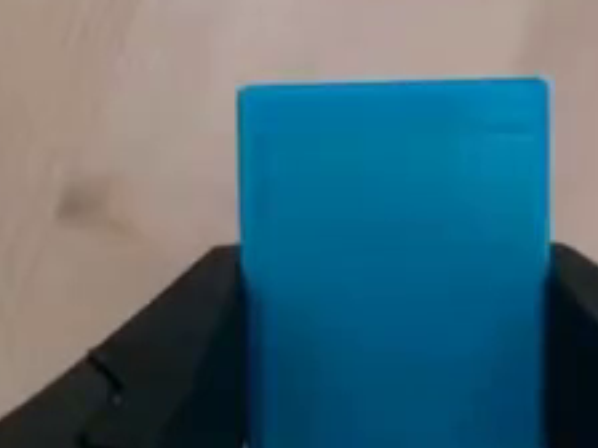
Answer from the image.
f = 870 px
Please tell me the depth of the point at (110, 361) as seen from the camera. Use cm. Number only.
7.5

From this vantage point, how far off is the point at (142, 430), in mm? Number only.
64

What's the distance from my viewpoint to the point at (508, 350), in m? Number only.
0.094

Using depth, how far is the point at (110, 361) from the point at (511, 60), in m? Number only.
0.170

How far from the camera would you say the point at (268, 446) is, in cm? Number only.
9.5

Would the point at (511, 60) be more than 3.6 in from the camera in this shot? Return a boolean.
True

